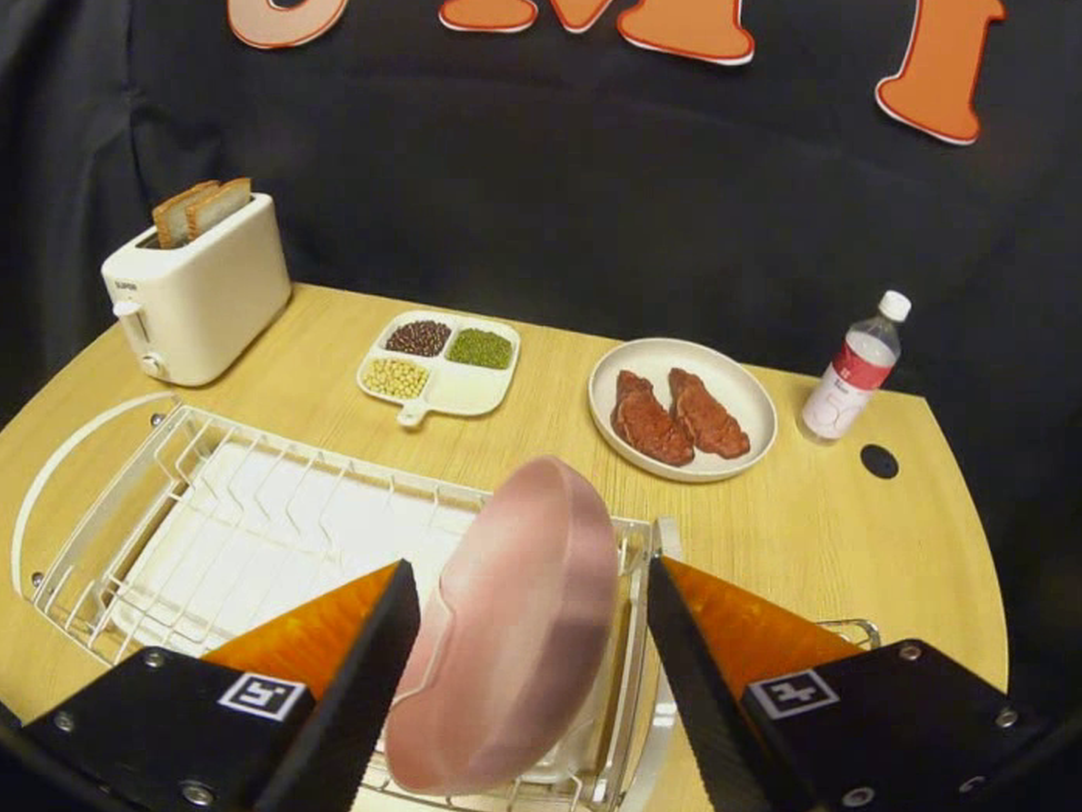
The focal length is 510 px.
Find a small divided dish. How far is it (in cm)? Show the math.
Location: (460, 388)
Endpoints: (364, 358), (509, 384)
Size in the image = sqrt((509 - 364)**2 + (384 - 358)**2) = 147 px
Physical size ~ 14.3 cm
Depth = focal length * physical size / size in the image = 510 * 14.3 / 147 = 49.6 cm
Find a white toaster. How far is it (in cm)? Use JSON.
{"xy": [197, 295], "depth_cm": 37.9}
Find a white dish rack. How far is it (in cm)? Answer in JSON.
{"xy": [239, 520], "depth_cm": 31.4}
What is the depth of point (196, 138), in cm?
57.6
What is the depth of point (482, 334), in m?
0.523
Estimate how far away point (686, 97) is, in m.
0.424
